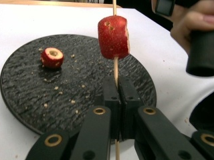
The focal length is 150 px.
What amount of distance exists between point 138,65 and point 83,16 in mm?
244

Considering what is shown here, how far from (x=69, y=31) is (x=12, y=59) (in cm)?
16.6

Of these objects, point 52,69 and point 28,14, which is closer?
point 52,69

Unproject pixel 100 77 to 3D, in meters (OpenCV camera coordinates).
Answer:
(-0.010, -0.005, 0.228)

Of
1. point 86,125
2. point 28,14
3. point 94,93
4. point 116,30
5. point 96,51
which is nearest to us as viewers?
point 86,125

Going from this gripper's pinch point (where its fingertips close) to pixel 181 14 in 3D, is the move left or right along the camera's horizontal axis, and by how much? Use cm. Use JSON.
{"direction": "right", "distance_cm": 7.5}

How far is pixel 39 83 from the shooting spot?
18.2 cm

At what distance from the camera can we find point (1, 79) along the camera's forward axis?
157 millimetres

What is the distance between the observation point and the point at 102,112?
0.071m

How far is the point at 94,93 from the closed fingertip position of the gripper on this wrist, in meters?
0.090

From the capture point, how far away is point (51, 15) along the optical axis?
353mm

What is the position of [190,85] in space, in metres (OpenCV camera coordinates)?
(0.166, 0.011, 0.295)

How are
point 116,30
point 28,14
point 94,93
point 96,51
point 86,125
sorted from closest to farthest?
point 86,125 → point 116,30 → point 94,93 → point 96,51 → point 28,14

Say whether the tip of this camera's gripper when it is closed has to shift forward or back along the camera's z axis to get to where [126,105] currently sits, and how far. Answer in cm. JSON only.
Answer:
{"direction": "back", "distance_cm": 3.7}

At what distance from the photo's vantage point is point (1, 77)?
0.523 ft

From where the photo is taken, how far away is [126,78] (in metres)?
0.102

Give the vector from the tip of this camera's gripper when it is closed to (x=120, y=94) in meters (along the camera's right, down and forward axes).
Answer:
(0.003, 0.001, -0.025)

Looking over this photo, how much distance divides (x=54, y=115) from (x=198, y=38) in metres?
0.158

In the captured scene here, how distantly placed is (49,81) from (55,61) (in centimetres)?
3.0

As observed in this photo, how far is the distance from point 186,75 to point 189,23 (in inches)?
8.36

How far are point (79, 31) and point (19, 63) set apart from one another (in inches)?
7.08

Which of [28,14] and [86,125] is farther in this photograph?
[28,14]

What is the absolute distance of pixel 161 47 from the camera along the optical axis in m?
0.392

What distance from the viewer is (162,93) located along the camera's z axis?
0.253m

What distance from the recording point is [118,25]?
0.294 feet

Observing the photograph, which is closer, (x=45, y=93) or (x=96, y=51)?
(x=45, y=93)

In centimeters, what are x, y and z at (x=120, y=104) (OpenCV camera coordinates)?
(0.8, 1.4, 8.2)
